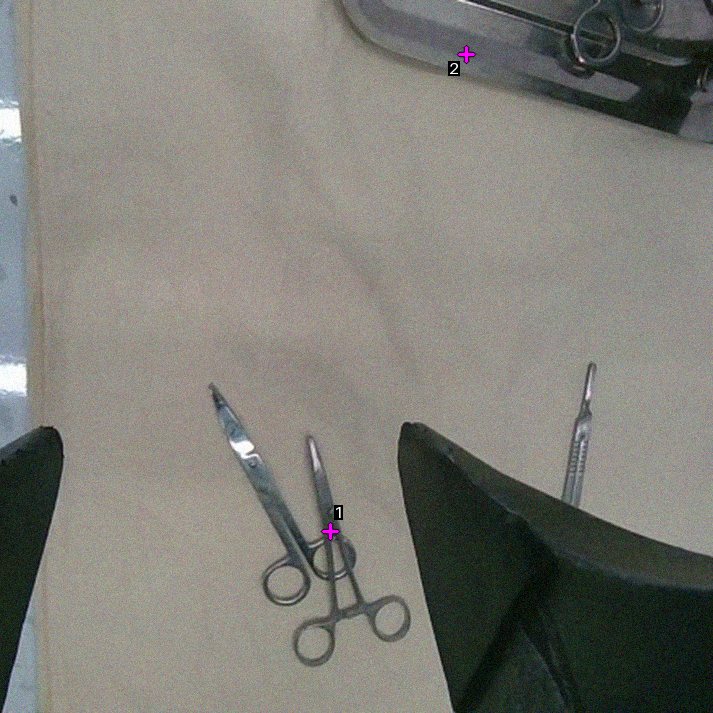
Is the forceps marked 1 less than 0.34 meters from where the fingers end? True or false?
True
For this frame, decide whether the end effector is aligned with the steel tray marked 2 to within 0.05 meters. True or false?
False
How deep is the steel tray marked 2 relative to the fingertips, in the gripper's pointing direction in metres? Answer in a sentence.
The steel tray marked 2 lies ahead of the gripper tips, along the gripper axis, by 0.225 meters.
